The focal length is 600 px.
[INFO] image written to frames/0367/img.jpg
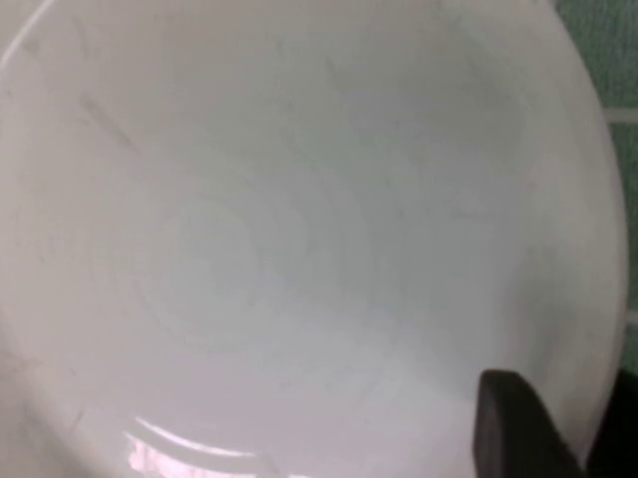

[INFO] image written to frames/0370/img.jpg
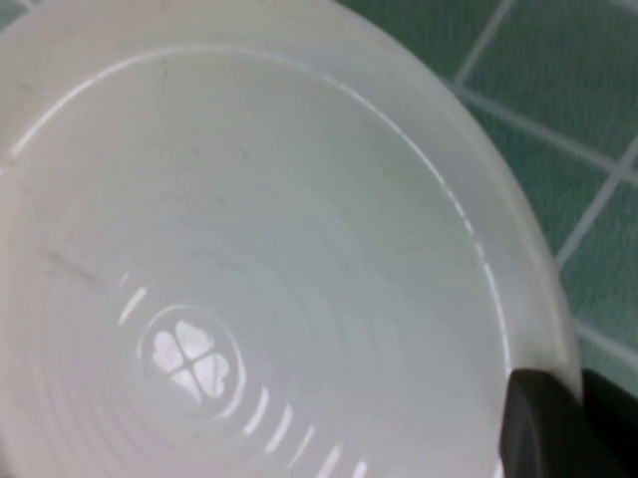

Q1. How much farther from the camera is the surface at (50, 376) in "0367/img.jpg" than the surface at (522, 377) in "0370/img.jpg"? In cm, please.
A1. 8.8 cm

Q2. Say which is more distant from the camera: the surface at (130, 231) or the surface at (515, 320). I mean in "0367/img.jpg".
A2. The surface at (130, 231)

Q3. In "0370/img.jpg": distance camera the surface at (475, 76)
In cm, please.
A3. 19.3 cm

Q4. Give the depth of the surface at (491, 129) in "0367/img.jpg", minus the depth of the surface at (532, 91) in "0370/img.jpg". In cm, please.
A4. -4.6 cm

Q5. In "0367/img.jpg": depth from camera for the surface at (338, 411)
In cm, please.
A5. 16.1 cm

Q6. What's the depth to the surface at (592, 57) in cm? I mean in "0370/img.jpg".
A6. 18.3 cm

